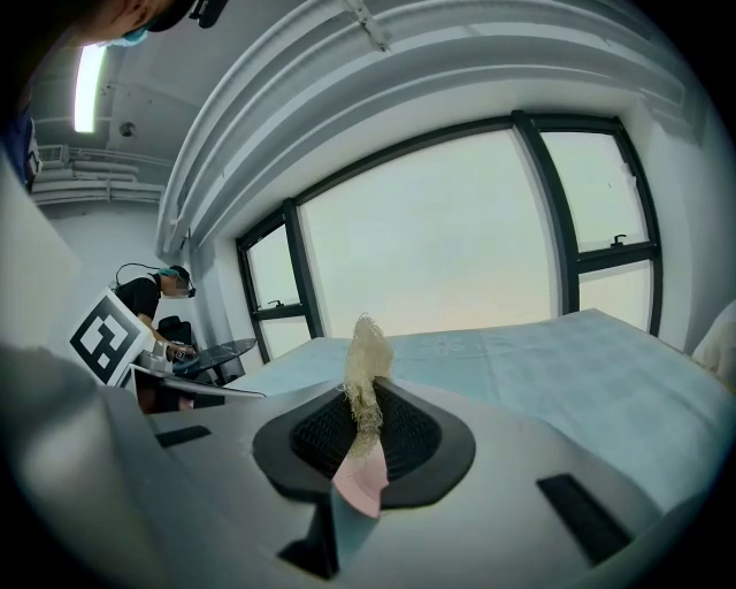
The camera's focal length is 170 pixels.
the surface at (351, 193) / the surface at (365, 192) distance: 0.107 meters
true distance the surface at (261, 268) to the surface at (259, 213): 0.555 meters
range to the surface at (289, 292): 1.457 meters
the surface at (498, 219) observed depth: 0.771 meters
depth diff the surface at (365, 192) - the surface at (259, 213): -0.215 meters
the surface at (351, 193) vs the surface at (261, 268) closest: the surface at (351, 193)
